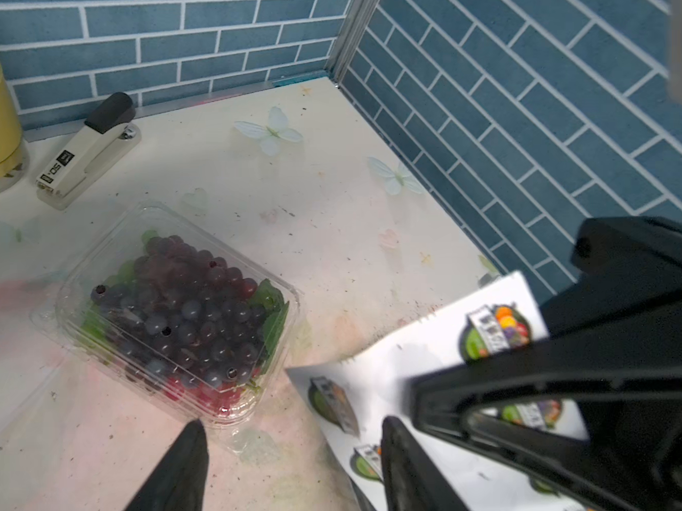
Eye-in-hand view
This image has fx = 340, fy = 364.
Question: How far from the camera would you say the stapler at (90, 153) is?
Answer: 0.398 meters

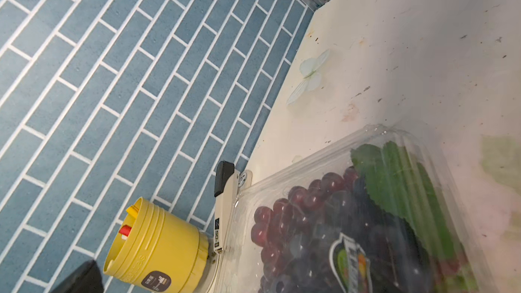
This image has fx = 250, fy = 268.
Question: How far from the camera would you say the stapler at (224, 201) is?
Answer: 0.410 meters

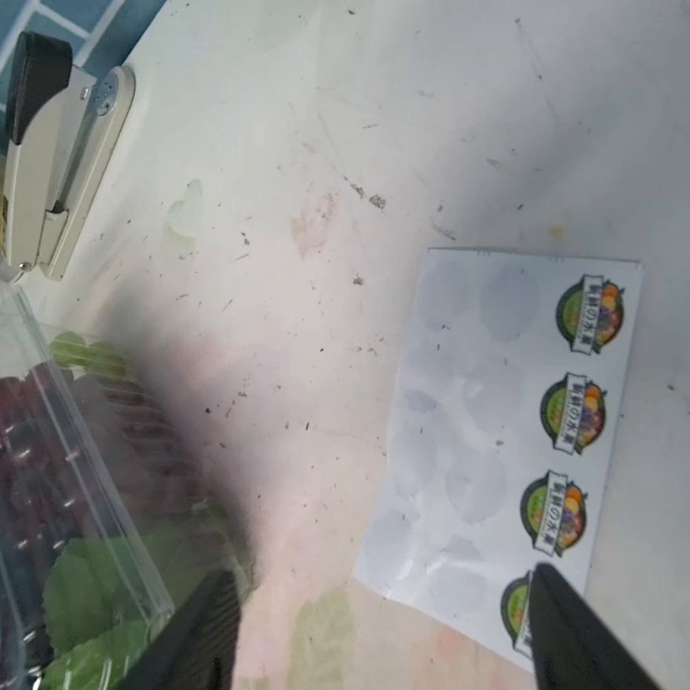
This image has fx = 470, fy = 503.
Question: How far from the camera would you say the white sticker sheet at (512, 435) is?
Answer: 0.158 meters

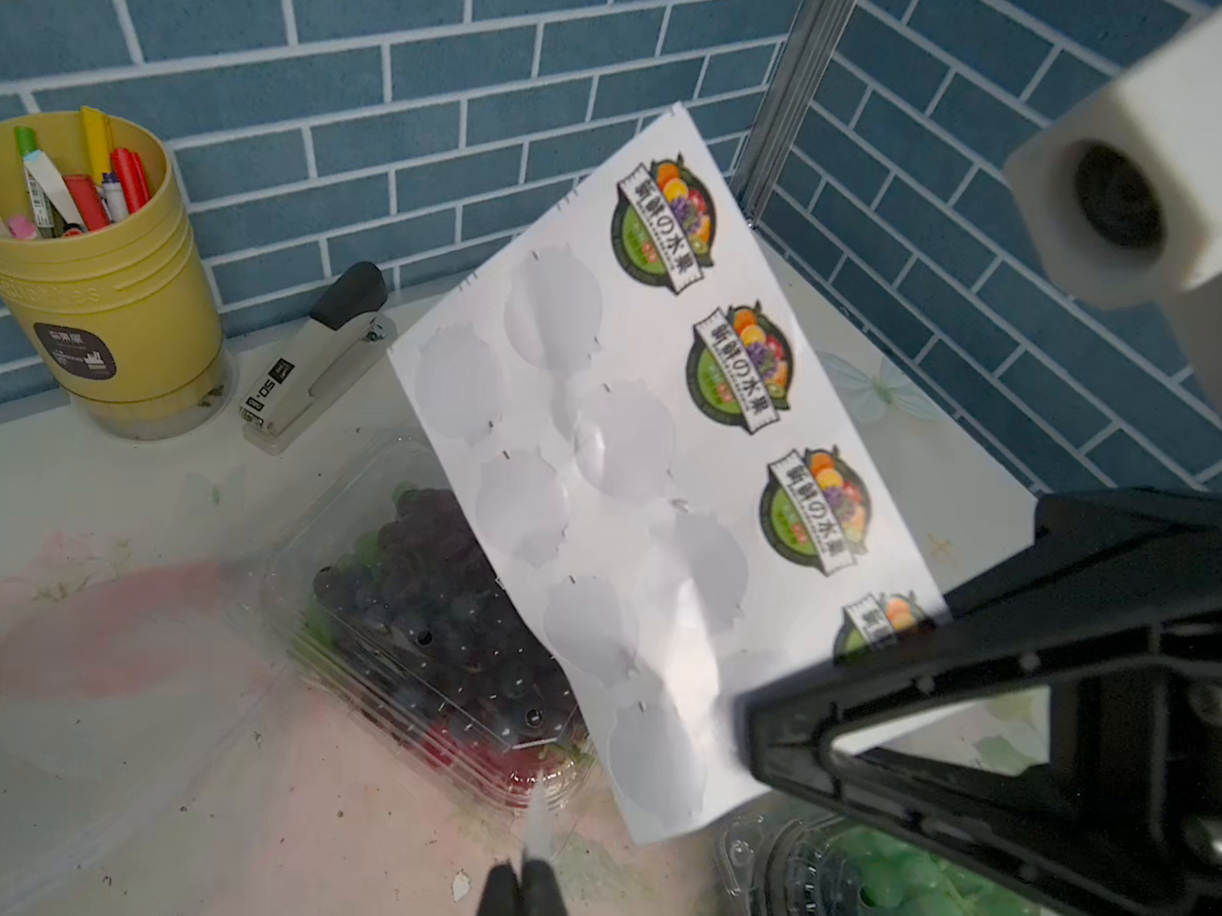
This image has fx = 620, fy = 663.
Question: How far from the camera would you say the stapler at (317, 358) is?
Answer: 0.444 meters

